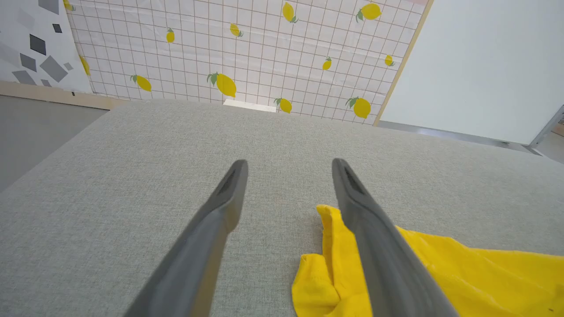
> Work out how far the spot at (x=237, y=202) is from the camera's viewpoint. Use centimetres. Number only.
8.6
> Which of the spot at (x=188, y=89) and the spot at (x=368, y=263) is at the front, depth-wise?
spot at (x=368, y=263)
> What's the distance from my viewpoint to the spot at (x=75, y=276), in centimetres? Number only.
15.5
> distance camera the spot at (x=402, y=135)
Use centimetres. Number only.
43.3
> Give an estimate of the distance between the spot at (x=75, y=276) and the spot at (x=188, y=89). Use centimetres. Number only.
84.5
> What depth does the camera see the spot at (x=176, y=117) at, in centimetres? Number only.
35.0
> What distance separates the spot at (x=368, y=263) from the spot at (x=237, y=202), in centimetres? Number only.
5.1
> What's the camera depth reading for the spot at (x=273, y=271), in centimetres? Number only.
17.8
